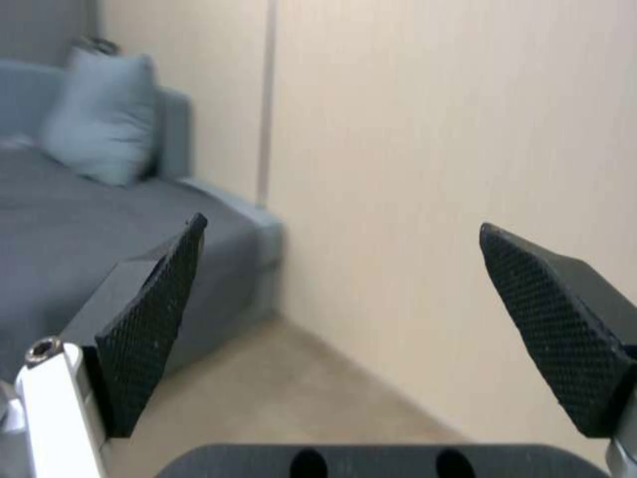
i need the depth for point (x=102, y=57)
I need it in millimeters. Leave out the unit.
1342
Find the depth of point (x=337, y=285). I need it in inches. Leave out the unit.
42.4
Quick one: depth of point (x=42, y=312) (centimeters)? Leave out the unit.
59.2
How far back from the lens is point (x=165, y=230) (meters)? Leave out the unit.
0.911
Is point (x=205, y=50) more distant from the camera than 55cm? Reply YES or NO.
YES.
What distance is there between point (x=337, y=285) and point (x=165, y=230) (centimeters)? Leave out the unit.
53.7
